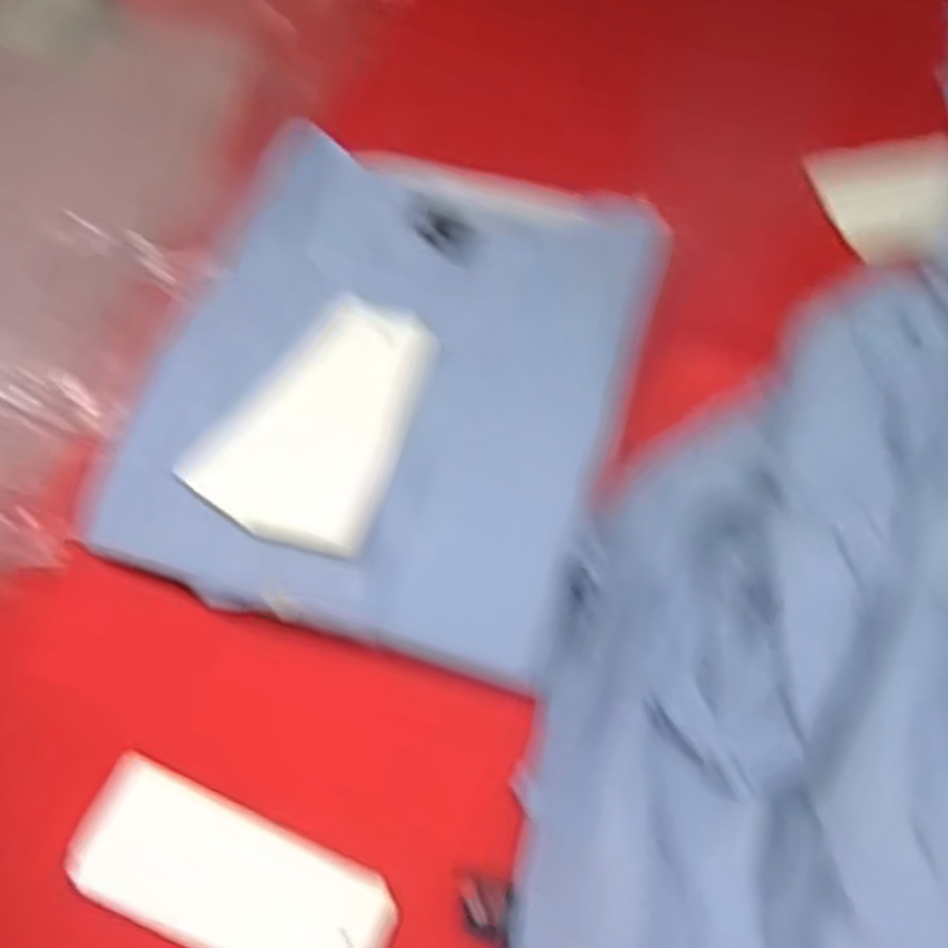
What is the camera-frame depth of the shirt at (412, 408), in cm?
48.7
